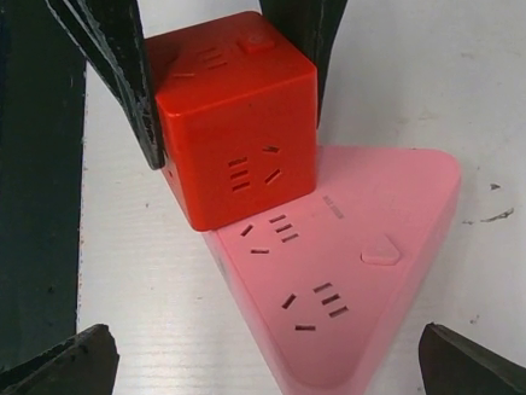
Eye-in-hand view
* **the red cube socket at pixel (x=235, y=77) horizontal side vs hand:** Left
* **fingertips → the pink power strip:** 6.5 centimeters
* **the red cube socket offset from fingertips along pointing direction:** 9.3 centimeters
